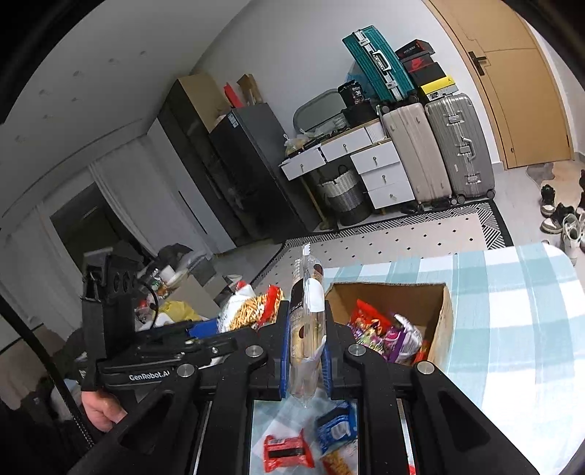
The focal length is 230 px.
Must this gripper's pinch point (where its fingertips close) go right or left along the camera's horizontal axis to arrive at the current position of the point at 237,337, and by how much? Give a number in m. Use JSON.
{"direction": "left", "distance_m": 0.055}

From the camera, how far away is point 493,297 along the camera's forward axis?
296 millimetres

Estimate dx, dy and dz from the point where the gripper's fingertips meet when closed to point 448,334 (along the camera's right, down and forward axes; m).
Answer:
(0.212, 0.084, 0.134)

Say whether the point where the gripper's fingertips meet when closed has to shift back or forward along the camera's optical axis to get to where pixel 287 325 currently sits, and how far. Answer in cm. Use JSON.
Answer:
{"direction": "back", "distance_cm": 2.7}

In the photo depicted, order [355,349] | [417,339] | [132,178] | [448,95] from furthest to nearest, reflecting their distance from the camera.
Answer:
[132,178] > [448,95] > [417,339] > [355,349]

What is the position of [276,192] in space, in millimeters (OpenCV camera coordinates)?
(-272, -614, 2239)

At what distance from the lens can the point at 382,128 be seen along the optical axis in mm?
1606

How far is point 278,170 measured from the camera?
2136 mm

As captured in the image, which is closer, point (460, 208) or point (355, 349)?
point (355, 349)

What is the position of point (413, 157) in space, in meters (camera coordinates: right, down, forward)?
(0.950, -0.818, 1.636)

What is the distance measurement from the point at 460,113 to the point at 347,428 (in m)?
2.018

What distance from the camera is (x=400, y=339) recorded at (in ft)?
0.902

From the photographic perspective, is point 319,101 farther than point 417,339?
Yes

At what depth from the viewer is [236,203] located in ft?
8.947

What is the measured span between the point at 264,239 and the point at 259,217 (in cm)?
43.4

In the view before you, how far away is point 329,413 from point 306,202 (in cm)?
227.6

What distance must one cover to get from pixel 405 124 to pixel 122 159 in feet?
12.367

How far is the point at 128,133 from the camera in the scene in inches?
85.44

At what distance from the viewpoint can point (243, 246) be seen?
11.015 feet

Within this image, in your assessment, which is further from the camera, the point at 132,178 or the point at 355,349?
the point at 132,178

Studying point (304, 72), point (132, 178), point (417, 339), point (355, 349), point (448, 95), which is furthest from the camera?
point (132, 178)

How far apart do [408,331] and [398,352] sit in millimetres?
33

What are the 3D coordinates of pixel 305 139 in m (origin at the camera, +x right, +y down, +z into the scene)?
(0.027, -1.154, 2.088)

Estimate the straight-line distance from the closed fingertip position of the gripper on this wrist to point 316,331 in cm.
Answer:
3.0

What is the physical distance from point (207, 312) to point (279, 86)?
7.636 feet

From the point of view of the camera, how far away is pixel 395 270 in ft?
1.733

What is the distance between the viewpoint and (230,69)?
1957mm
